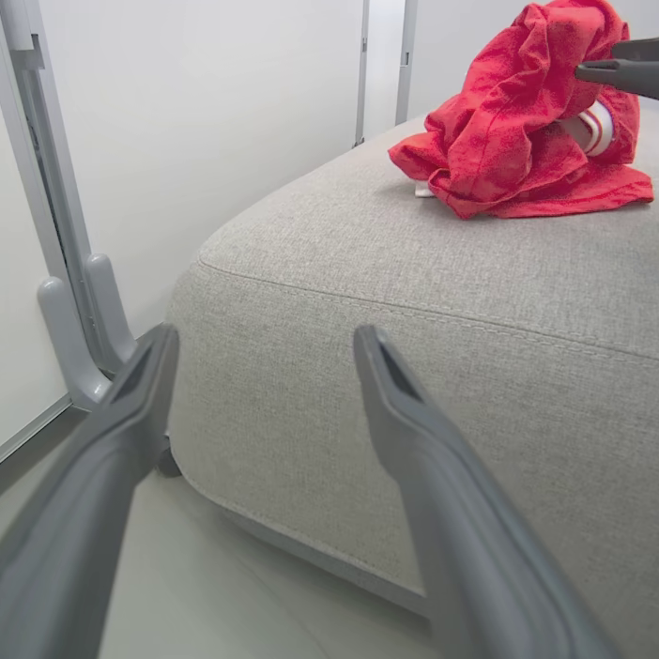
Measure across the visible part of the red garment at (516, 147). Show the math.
Actual size ≈ 13.9 cm
Edges: (500, 32), (527, 217)
Apparent size = √((527 − 500)² + (217 − 32)²) = 187 px
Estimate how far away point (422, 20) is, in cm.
131.3
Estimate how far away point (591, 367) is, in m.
0.235
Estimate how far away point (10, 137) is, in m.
0.482
